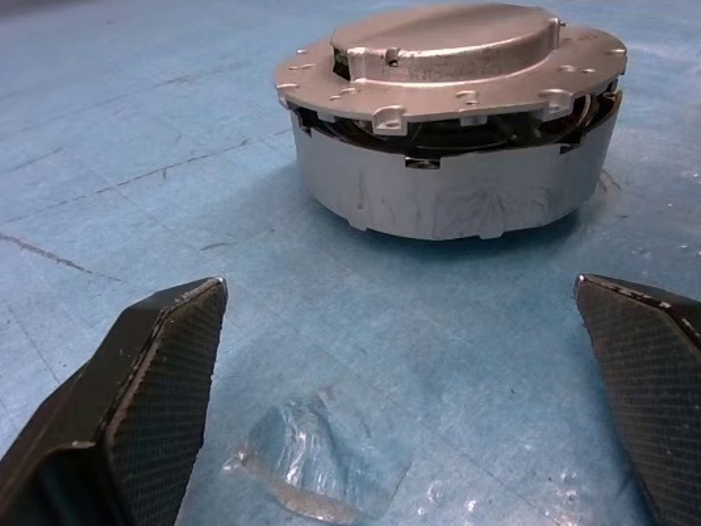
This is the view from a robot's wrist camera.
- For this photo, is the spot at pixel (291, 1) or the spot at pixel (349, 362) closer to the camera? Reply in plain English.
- Going with the spot at pixel (349, 362).
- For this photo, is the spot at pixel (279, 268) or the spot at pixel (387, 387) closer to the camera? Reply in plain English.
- Going with the spot at pixel (387, 387).
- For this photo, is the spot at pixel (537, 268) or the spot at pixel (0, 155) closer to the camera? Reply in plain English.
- Going with the spot at pixel (537, 268).
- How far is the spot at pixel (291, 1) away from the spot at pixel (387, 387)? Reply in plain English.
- Approximately 0.332m.
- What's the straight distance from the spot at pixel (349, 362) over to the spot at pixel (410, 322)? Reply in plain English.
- 0.019m
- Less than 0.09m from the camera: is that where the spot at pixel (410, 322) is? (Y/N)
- N
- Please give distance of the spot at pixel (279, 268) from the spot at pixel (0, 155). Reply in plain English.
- I get 0.151m.
